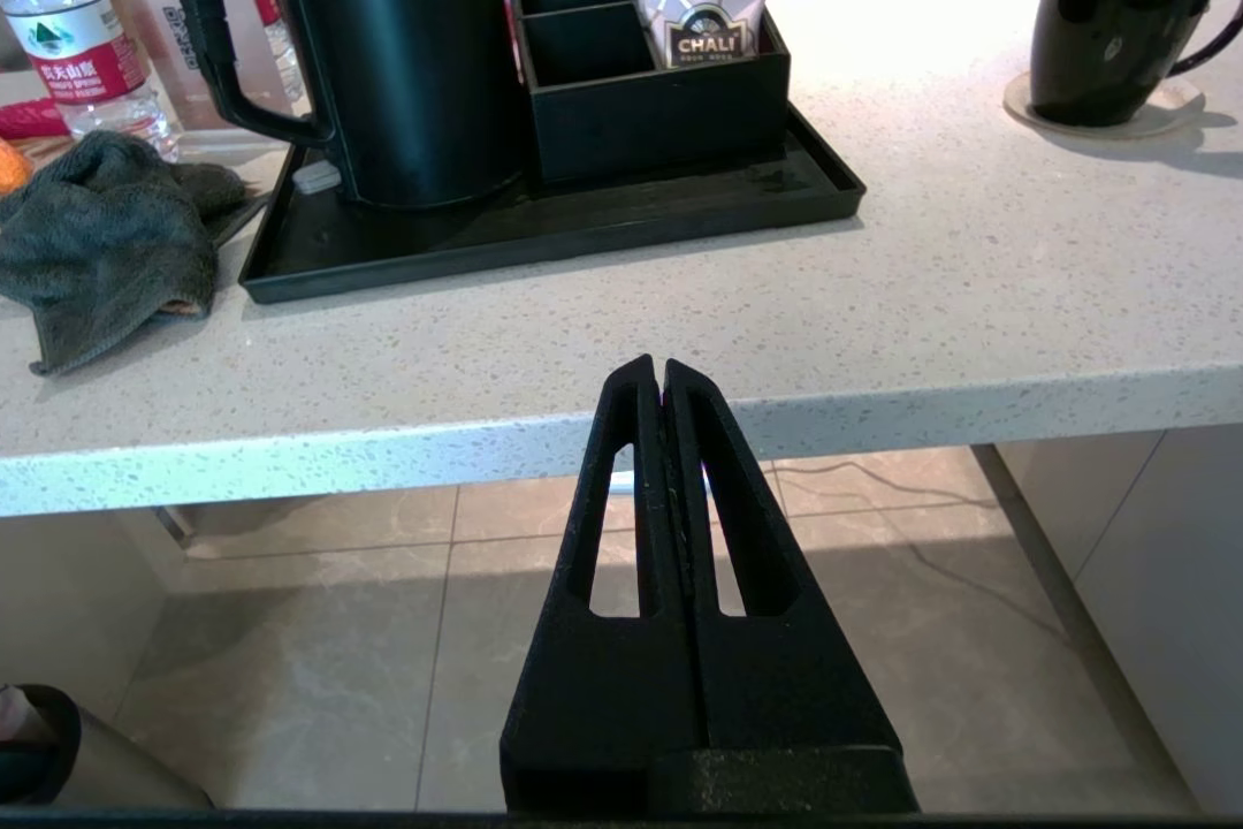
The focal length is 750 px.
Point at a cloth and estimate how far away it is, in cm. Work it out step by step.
Position in the image: (100, 255)
Endpoints: (15, 299), (236, 175)
Size in the image = sqrt((236 - 15)^2 + (299 - 175)^2) = 253 px
Actual size ≈ 14.9 cm
Distance = focal length * actual size / size in the image = 750 * 14.9 / 253 = 44.2 cm
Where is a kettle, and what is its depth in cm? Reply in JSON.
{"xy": [417, 122], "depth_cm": 44.3}
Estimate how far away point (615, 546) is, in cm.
131.2
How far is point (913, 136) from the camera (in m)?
0.500
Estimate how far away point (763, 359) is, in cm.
35.3
